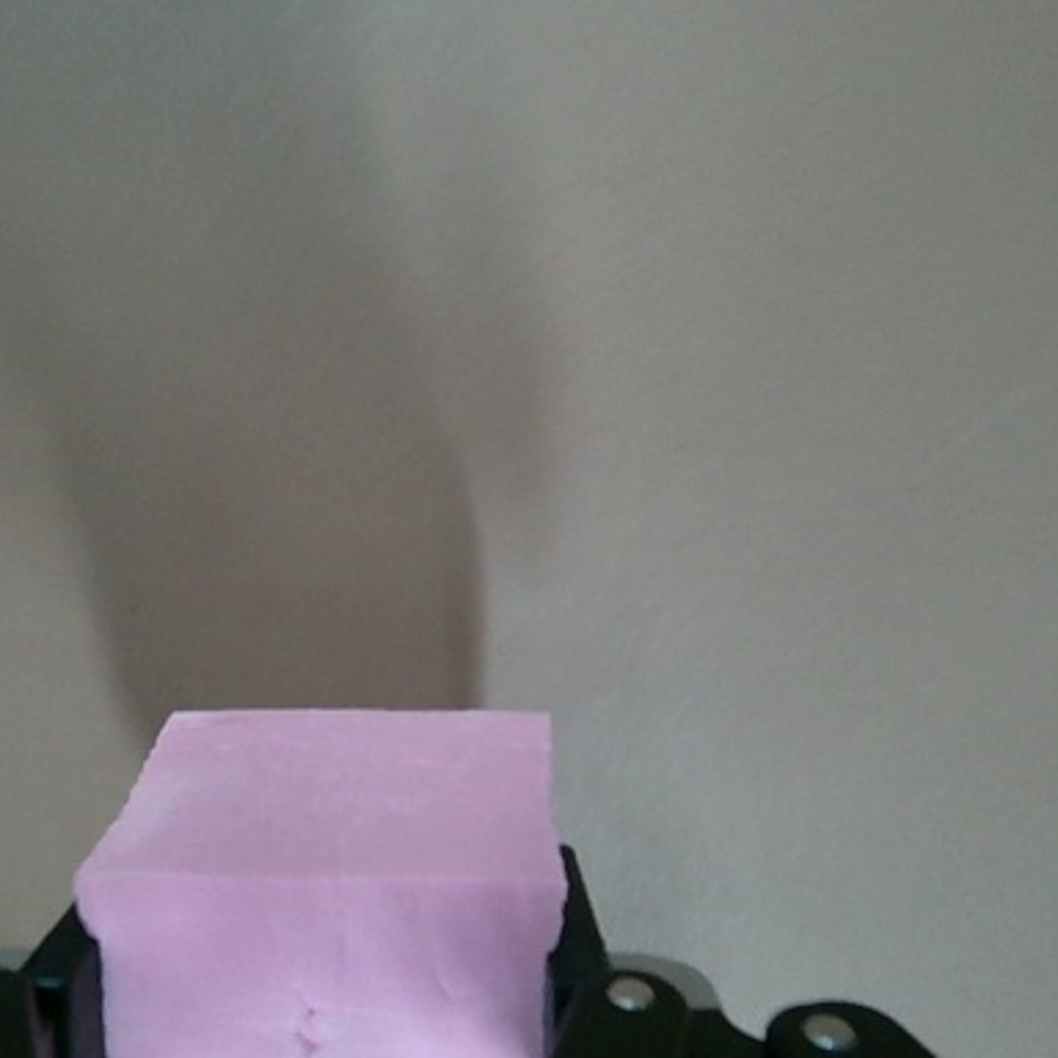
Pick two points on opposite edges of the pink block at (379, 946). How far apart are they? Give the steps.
Physical span: about 5.4 cm
Opposite edges: (103, 946), (549, 946)
Span in pixels = 549 - 103 = 446 px
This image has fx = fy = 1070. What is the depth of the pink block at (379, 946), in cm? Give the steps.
Depth = focal length * physical span / span in pixels = 1070 * 5.4 / 446 = 13.0 cm
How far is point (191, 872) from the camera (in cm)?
12.7
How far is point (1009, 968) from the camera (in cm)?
23.5
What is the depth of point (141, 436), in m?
0.208
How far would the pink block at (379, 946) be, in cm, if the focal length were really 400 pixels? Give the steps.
Depth = focal length * physical span / span in pixels = 400 * 5.4 / 446 = 4.8 cm
